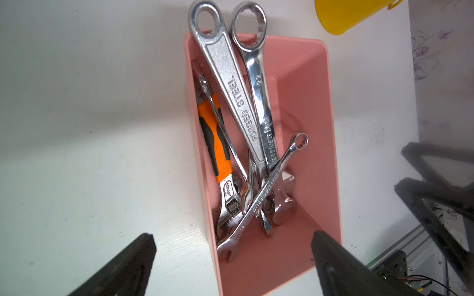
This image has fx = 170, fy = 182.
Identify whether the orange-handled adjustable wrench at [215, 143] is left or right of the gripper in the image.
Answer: left
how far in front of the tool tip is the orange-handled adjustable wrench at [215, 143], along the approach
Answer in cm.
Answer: 11.6
